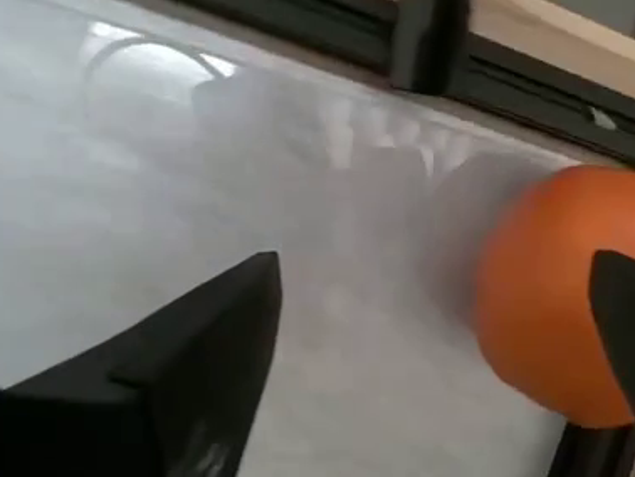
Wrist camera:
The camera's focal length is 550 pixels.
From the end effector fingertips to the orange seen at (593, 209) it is 2.4 in.
